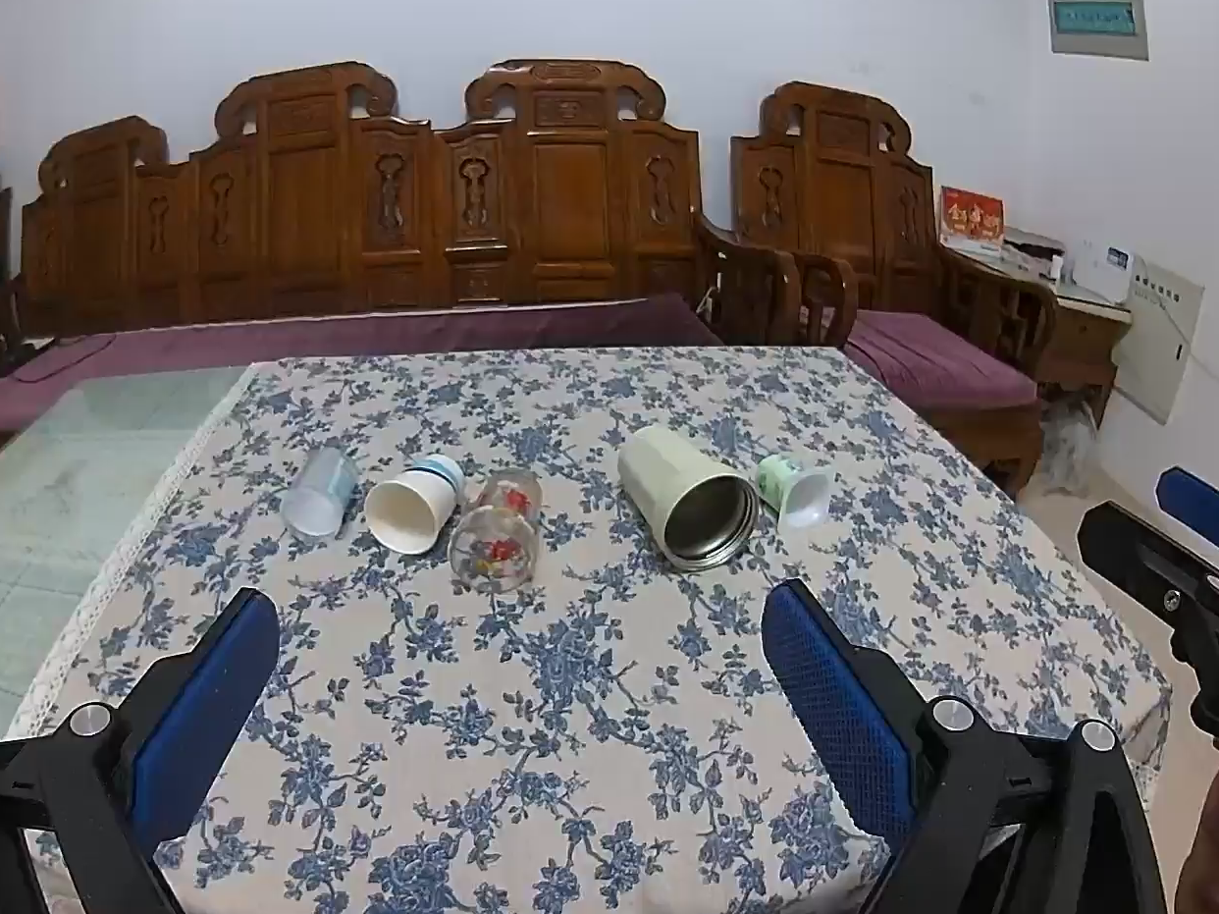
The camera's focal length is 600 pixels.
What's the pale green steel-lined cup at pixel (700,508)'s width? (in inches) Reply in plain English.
I'd put it at 3.1 inches.
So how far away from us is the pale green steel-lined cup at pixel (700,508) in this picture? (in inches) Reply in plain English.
Approximately 20.4 inches.
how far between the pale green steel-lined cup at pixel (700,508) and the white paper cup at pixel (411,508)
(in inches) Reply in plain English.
Roughly 10.0 inches.
